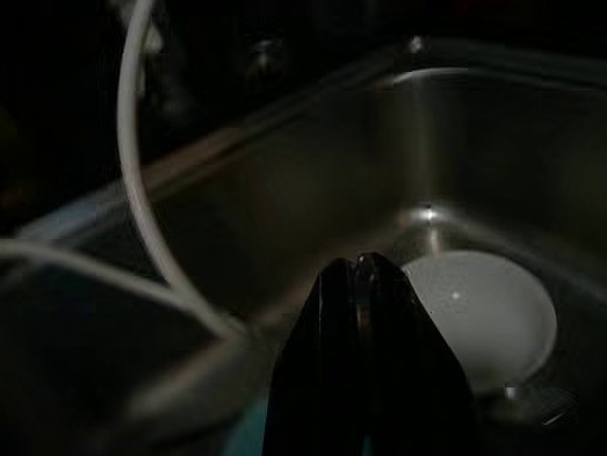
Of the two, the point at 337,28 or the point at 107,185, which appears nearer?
the point at 107,185

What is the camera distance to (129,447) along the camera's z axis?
41.5 centimetres

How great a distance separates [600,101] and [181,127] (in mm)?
347

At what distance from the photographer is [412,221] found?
21.28 inches

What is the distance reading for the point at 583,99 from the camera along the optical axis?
0.37 m

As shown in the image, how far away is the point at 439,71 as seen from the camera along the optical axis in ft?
1.52

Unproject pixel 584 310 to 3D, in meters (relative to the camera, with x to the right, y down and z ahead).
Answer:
(0.255, 0.075, 0.419)

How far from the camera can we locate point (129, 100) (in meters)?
0.28

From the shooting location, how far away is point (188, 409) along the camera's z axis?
0.43m

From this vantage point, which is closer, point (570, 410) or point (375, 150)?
point (570, 410)

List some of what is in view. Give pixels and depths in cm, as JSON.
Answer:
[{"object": "teal bowl", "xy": [245, 453], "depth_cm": 37.2}, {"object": "white dish", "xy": [493, 315], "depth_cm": 41.4}]

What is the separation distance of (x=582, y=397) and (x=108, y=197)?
0.41 metres

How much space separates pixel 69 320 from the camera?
37.6 centimetres

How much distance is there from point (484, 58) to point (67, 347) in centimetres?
44.4

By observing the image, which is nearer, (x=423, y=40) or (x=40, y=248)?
(x=40, y=248)

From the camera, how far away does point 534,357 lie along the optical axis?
0.39 metres

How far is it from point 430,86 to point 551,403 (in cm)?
30.9

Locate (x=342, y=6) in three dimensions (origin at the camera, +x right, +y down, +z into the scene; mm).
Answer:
(42, -232, 489)
